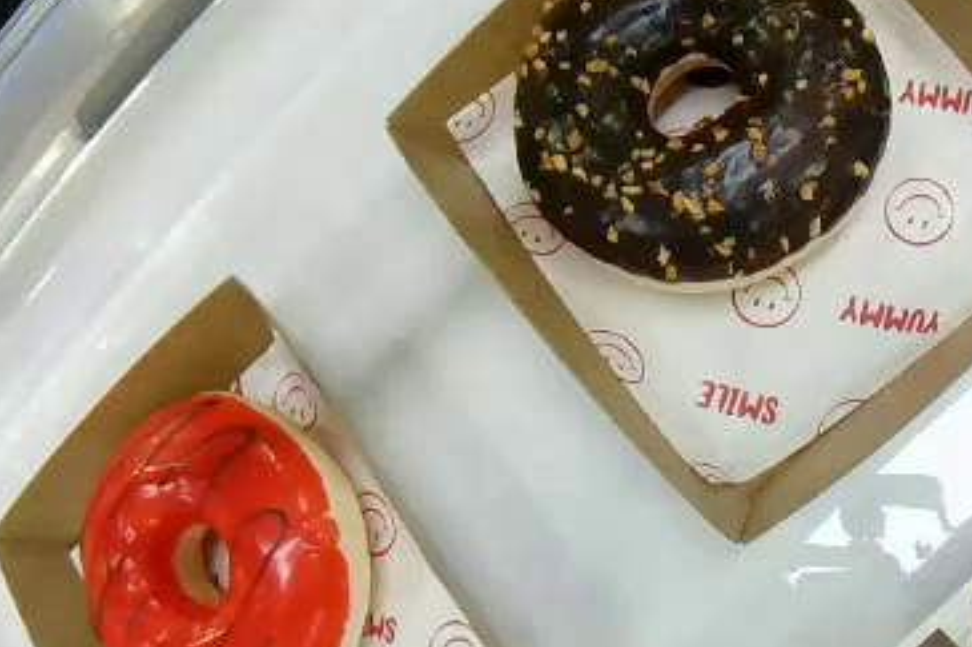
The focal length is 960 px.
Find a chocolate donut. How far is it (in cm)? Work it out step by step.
Pixel: (720, 201)
Endpoints: (517, 111), (888, 111)
Size in pixels = 888 - 517 = 371 px
Physical size ≈ 9.0 cm
Depth = focal length · physical size / size in pixels = 960 · 9.0 / 371 = 23.3 cm
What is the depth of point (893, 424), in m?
0.220
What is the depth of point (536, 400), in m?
0.253
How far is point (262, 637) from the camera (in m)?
0.233
